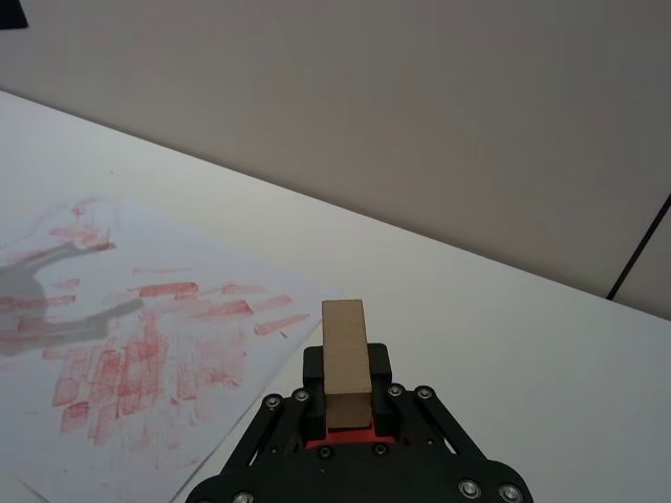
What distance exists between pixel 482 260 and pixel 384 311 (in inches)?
5.03

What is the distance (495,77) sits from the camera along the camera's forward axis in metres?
0.35

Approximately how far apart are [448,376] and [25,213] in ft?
1.30

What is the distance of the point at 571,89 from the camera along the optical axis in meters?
0.33

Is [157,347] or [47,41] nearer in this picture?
[157,347]

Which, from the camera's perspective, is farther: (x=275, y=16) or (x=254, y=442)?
(x=275, y=16)

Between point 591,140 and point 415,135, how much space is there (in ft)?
0.49

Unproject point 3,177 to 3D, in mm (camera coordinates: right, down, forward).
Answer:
(-351, -78, 428)

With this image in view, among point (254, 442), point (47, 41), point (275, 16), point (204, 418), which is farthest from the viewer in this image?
point (47, 41)

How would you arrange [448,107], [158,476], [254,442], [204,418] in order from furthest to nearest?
[448,107] → [204,418] → [158,476] → [254,442]

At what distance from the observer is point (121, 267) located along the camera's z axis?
32.9cm

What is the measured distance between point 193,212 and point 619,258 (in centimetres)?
40.2

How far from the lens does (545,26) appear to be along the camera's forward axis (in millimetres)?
321

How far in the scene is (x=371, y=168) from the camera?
1.419ft

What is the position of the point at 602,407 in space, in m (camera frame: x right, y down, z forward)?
(0.173, 0.102, 0.266)

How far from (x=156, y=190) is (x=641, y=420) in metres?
0.46

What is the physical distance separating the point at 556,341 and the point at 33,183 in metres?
0.52

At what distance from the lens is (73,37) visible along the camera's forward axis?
0.53m

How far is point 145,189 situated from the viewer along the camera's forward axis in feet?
1.43

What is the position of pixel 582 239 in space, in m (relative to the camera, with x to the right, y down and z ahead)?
(0.225, -0.011, 0.375)

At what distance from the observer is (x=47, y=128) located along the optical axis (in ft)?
1.80

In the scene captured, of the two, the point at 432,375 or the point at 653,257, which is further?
the point at 653,257

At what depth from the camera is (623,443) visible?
0.808ft
